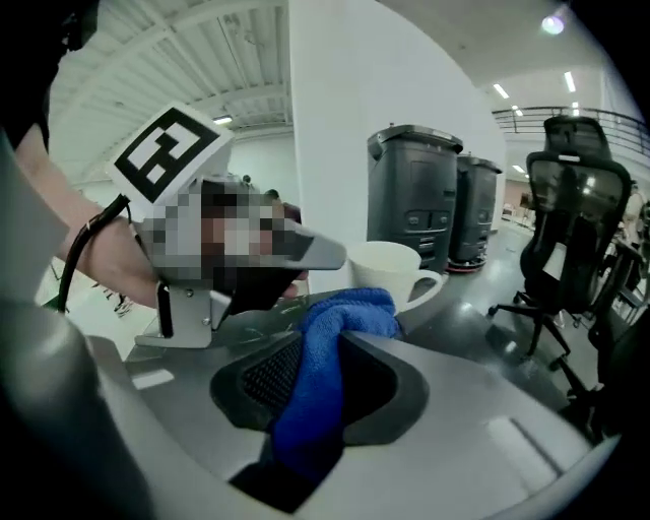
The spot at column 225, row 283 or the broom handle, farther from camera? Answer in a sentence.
I don't see a broom handle.
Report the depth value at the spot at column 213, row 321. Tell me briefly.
About 8.9 cm from the camera.
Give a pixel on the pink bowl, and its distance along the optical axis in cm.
I can't find the pink bowl in this picture.
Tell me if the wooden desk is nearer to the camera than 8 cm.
No wooden desk in view, so I can't say.
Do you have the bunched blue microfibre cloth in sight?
Yes
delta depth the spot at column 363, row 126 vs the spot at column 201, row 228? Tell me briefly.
By about 36.1 cm.
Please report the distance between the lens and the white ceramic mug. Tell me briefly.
About 12.6 cm from the camera.
